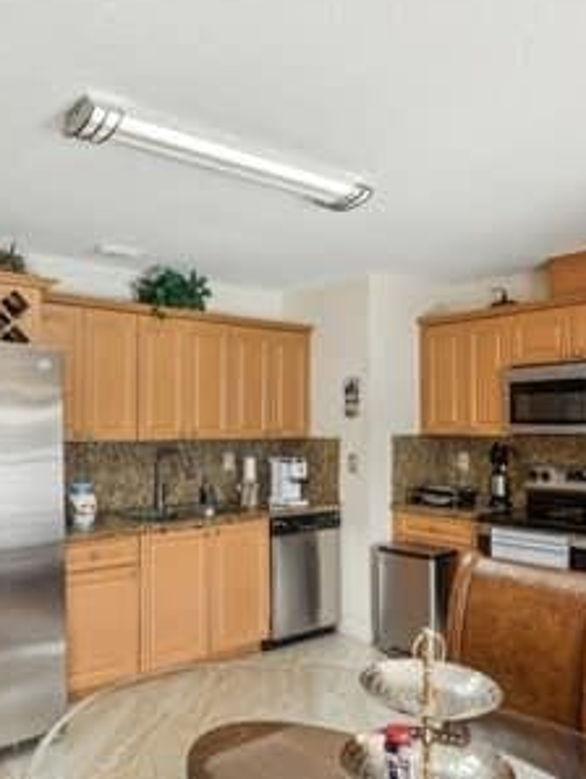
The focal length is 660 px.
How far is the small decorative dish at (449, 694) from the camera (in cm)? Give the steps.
Edges: (360, 684), (502, 697)
Actual size ~ 30.4 cm
Apparent size = sqrt((502 - 360)**2 + (697 - 684)**2) = 143 px
Depth = focal length * actual size / apparent size = 660 * 30.4 / 143 = 140.3 cm
